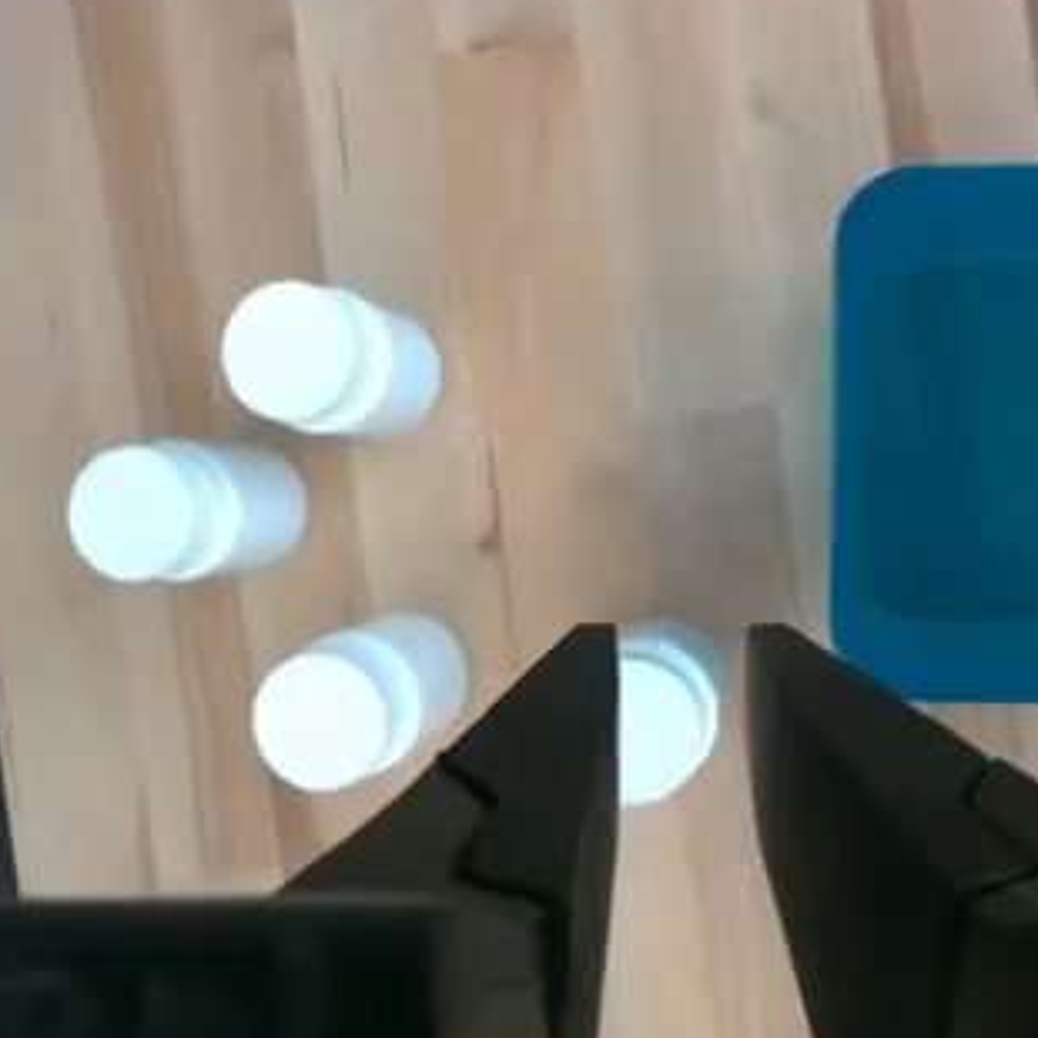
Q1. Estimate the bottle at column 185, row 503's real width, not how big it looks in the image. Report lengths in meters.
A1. 0.038

